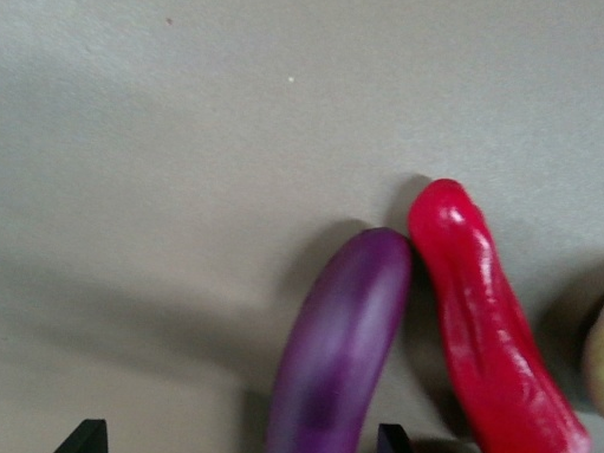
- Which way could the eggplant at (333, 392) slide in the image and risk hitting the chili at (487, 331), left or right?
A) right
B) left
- A
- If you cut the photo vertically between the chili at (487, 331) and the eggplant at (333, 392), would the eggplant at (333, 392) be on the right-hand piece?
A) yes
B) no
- B
